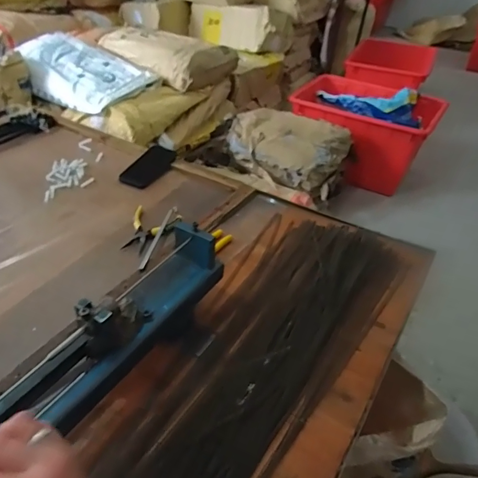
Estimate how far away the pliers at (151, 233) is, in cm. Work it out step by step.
Edges: (139, 205), (122, 249)
Physical size parallel to the image plane ≈ 9.9 cm
Apparent size = √((139 − 122)² + (249 − 205)²) = 47 px
Focal length ≈ 410 px
Depth = focal length × physical size / apparent size = 410 × 9.9 / 47 = 86.4 cm
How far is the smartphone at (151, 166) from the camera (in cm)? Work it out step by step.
Edges: (129, 186), (170, 149)
Physical size parallel to the image plane ≈ 13.8 cm
Apparent size = √((170 − 129)² + (186 − 149)²) = 55 px
Depth = focal length × physical size / apparent size = 410 × 13.8 / 55 = 102.9 cm
